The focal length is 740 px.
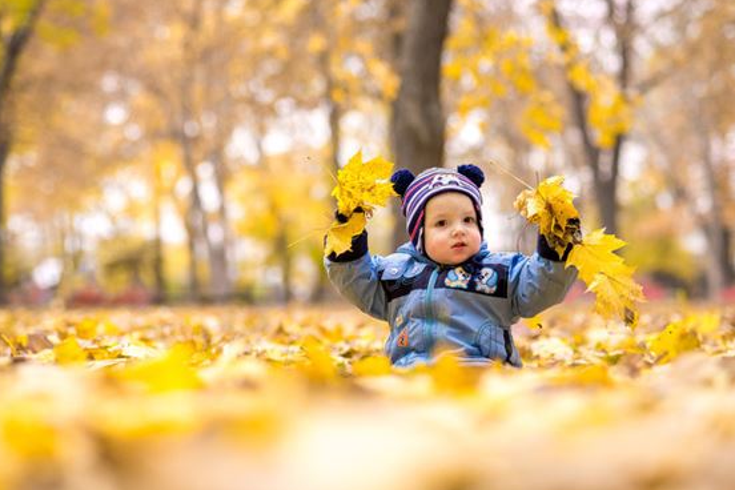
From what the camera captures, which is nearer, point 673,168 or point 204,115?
point 204,115

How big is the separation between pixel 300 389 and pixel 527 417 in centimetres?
35

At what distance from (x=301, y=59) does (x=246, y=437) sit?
45.2 feet

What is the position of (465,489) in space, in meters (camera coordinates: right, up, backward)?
(0.11, -0.28, -0.85)

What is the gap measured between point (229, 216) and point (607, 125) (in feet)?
66.7

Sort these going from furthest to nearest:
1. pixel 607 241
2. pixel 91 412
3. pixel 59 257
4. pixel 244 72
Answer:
pixel 59 257
pixel 244 72
pixel 607 241
pixel 91 412

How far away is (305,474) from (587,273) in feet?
5.53

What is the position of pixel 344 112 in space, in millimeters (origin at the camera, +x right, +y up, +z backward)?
(-502, 2856, -16027)

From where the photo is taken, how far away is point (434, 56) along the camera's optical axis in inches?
251

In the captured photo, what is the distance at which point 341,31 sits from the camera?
36.8ft

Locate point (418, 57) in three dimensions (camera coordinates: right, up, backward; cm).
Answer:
(44, 160, -638)

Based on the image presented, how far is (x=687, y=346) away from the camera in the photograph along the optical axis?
2280 millimetres

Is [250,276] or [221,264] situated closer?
[221,264]

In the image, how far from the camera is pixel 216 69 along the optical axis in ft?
51.9

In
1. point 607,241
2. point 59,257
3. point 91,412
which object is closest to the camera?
point 91,412

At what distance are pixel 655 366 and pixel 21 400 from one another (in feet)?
5.20

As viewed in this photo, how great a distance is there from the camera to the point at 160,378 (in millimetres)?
1214

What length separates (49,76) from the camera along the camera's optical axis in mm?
13993

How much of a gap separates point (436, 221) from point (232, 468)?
1841 mm

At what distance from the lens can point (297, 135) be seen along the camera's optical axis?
20.7 metres

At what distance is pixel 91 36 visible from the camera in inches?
535

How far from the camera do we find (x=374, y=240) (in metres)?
34.0

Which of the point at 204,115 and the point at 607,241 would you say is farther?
the point at 204,115
